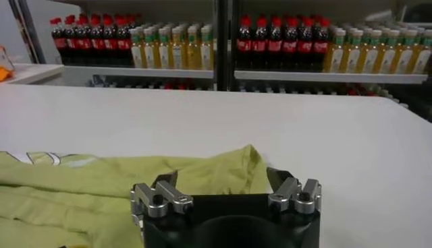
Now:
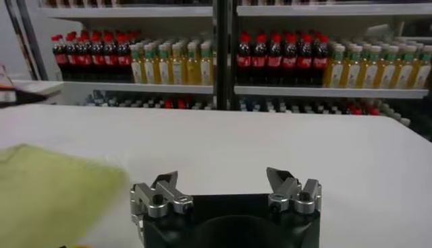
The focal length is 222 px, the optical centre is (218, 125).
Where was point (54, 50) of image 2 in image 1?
[53, 33]
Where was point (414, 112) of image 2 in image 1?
[413, 98]
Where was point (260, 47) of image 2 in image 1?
[260, 31]
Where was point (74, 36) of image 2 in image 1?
[73, 19]
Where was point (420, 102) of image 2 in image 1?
[419, 87]
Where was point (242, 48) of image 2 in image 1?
[242, 32]
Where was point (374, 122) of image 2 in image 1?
[371, 103]
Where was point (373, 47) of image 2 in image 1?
[374, 31]
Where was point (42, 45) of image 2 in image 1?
[40, 29]
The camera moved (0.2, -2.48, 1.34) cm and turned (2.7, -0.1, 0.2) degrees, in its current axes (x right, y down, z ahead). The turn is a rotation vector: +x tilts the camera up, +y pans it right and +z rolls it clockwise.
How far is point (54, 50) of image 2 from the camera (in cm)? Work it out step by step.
Match in image 1: (53, 33)
Lens distortion: small
With the camera's turn undone = (53, 33) rotated by (-2.7, 0.1, -0.2) degrees = (56, 46)
Parallax in y = 46 − 50 = -4 px, too small to triangulate
Depth ≈ 114.4 cm
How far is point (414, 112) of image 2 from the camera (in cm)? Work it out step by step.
Match in image 1: (413, 98)
Lens distortion: small
With the camera's turn undone = (413, 98) rotated by (-2.7, 0.1, -0.2) degrees = (413, 108)
Parallax in y = 108 − 112 = -4 px, too small to triangulate
Depth ≈ 108.5 cm
